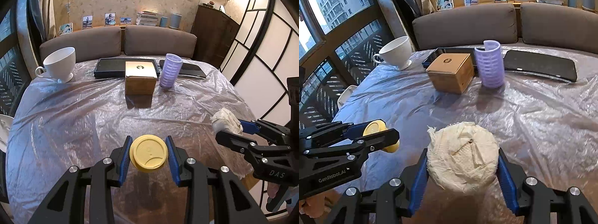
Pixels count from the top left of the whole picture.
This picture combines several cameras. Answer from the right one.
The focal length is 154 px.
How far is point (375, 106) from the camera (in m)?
0.29
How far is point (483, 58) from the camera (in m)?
0.20
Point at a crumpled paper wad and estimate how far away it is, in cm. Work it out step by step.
Position in the image: (463, 158)
Opposite edges: (427, 156), (498, 158)
Size in pixels = √((498 − 427)² + (158 − 156)²) = 71 px
Physical size ≈ 4.9 cm
Depth = focal length × physical size / size in pixels = 154 × 4.9 / 71 = 10.6 cm
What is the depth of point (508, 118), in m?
0.20
